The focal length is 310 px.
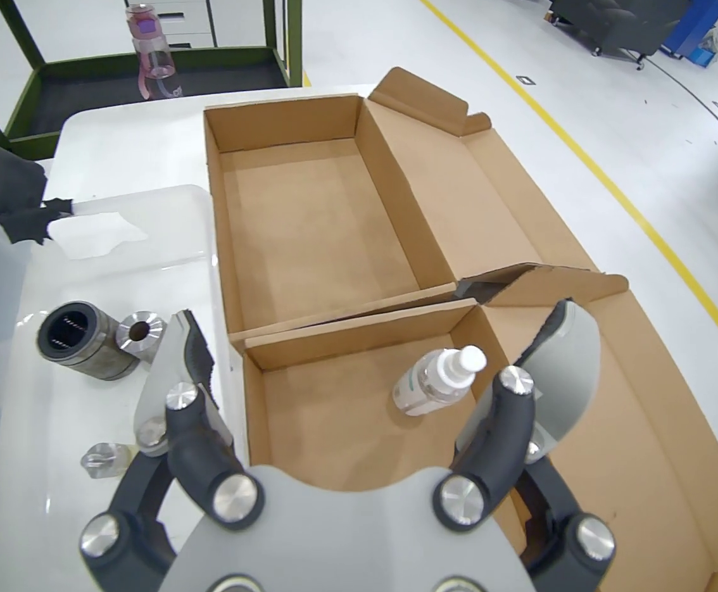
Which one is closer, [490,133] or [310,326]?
[310,326]

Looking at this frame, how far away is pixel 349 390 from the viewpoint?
300 millimetres

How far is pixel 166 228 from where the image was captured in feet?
0.996

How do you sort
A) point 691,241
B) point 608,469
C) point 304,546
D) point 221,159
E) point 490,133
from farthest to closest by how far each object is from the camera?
1. point 691,241
2. point 490,133
3. point 221,159
4. point 608,469
5. point 304,546

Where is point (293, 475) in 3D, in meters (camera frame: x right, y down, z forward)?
(-0.058, 0.156, 0.263)

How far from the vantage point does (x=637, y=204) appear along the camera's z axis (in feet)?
4.764

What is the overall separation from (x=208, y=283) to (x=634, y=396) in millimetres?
508

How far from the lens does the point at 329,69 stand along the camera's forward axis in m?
1.682

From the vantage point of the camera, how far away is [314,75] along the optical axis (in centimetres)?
163.7

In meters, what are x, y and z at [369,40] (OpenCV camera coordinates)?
(0.062, -1.706, 1.916)

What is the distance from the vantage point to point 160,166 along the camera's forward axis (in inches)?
16.42

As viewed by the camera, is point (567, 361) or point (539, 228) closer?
point (567, 361)

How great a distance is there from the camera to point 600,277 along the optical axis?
1.073ft

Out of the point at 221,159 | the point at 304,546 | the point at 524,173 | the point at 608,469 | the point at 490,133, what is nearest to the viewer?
the point at 304,546

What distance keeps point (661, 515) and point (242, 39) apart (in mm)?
2342

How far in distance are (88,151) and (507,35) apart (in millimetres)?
3154

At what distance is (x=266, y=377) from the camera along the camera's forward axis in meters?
0.298

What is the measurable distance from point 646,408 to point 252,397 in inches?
16.73

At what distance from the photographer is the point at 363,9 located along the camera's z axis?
217.4cm

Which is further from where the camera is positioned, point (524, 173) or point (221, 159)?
point (524, 173)

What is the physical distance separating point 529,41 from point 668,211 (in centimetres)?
189.2

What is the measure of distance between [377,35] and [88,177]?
2.308 m

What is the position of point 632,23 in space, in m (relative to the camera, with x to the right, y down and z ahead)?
(2.332, -2.323, 2.196)
